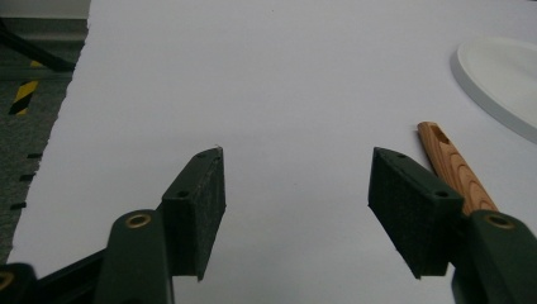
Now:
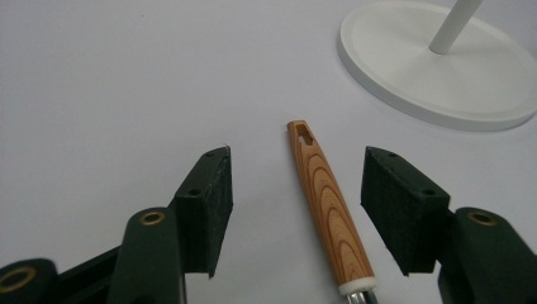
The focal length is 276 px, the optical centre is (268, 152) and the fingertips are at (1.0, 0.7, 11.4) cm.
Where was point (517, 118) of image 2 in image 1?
out of view
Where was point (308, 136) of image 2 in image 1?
[443, 136]
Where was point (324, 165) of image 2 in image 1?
[465, 163]
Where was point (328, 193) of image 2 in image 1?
[476, 187]
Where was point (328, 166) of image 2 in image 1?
[467, 166]
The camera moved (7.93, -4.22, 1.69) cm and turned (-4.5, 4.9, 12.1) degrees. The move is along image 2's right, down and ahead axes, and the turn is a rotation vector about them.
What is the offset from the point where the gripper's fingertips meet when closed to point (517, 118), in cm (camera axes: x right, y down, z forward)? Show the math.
In image 1: out of view, so can't triangulate
Estimated depth ≈ 23.4 cm
Right of the camera ≈ 21.3 cm
Down from the camera ≈ -2.9 cm
Offset = (right, down, depth) − fingertips = (21.3, -2.9, 23.4) − (1.0, 0.7, 11.4) = (20.3, -3.6, 12.0) cm
Would the fingertips close on that exact spot? no
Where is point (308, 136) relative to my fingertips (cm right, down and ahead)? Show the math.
In image 1: (443, 136)
Lens distortion: small
Corrected for the turn = (443, 136) rotated by (4.5, -4.9, -12.1) degrees = (405, 83)
Shift in x = 405 − 308 = 97 px
Pixels from centre = 405 − 268 = 137 px
Depth = (focal length × move right − pixels from centre × move ahead) / shift = (276 × 7.93 − 137 × 1.69) / 97 = (2188.68 − 231.53) / 97 = 1957.15 / 97 = 20.2 cm
Right of the camera = (x − centre x) × depth / focal length = (308 − 268) × 20.2 / 276 = 2.9 cm
Down from the camera = (y − centre y) × depth / focal length = (136 − 152) × 20.2 / 276 = -1.2 cm
Offset = (right, down, depth) − fingertips = (2.9, -1.2, 20.2) − (1.0, 0.7, 11.4) = (1.9, -1.9, 8.8) cm
Would the fingertips close on that exact spot? no
